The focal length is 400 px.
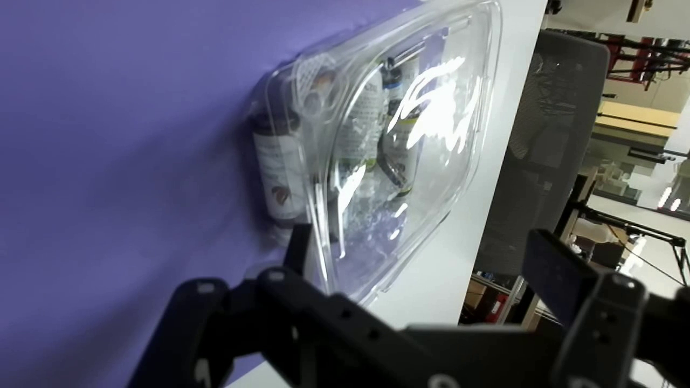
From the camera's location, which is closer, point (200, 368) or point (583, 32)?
point (200, 368)

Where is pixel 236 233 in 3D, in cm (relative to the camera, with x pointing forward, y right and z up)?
(21.4, -6.0, -2.0)

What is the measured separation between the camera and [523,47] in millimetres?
546

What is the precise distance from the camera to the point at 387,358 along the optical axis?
3.00 inches

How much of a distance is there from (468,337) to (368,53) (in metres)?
0.109

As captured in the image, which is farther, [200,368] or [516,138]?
[516,138]

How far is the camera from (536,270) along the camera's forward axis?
0.492ft

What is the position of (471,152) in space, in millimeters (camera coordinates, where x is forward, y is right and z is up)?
(303, 95, 33)

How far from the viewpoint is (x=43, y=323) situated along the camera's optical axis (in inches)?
5.89

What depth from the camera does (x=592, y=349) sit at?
3.17 inches

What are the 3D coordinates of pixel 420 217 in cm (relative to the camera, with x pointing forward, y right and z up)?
(27.5, 5.1, -1.5)

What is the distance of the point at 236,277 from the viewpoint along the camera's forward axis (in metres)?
0.226

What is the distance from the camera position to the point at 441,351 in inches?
3.52

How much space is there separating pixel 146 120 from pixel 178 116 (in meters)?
0.013

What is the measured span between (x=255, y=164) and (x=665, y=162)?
17.806 feet

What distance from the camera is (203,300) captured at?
0.102 metres

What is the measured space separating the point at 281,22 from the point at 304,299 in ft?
0.476

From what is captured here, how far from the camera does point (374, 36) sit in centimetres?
16.1

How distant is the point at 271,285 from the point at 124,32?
0.104 meters

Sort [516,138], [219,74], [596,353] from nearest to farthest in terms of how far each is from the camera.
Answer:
[596,353], [219,74], [516,138]

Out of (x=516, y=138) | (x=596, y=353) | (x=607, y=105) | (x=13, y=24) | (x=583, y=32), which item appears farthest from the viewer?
(x=607, y=105)

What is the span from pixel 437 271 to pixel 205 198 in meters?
0.429

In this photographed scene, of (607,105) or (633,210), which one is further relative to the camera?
(633,210)
